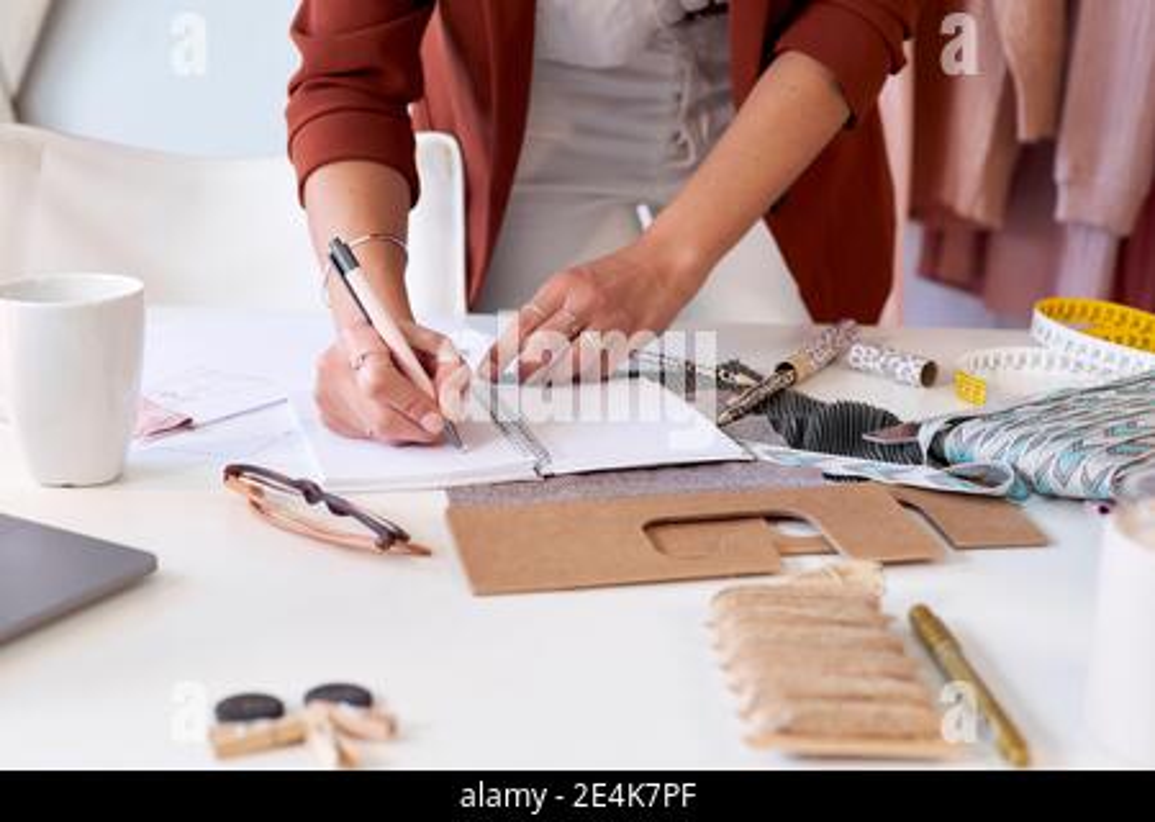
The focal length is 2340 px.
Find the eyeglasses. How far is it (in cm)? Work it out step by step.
Position in the image: (306, 520)
Opposite edges: (224, 476), (427, 556)
Apparent span = √((427 − 224)² + (556 − 476)²) = 218 px
Physical span ≈ 12.4 cm
Distance from the camera = focal length × physical span ÷ apparent span = 2340 × 12.4 ÷ 218 = 133.1 cm
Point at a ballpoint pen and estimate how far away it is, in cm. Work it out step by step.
Position in the image: (383, 324)
Opposite edges: (332, 242), (463, 448)
Apparent span = √((463 − 332)² + (448 − 242)²) = 244 px
Physical span ≈ 15.9 cm
Distance from the camera = focal length × physical span ÷ apparent span = 2340 × 15.9 ÷ 244 = 152.5 cm
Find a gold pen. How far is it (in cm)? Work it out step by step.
Position in the image: (971, 676)
Opposite edges: (915, 607), (1027, 766)
Apparent span = √((1027 − 915)² + (766 − 607)²) = 194 px
Physical span ≈ 9.6 cm
Distance from the camera = focal length × physical span ÷ apparent span = 2340 × 9.6 ÷ 194 = 115.8 cm
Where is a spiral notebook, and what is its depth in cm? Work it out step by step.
Position in the image: (527, 437)
Opposite edges: (311, 453), (717, 427)
Apparent span = √((717 − 311)² + (453 − 427)²) = 407 px
Physical span ≈ 25.2 cm
Distance from the camera = focal length × physical span ÷ apparent span = 2340 × 25.2 ÷ 407 = 144.9 cm
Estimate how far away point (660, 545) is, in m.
1.290
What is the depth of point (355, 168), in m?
1.753
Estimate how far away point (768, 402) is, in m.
1.556
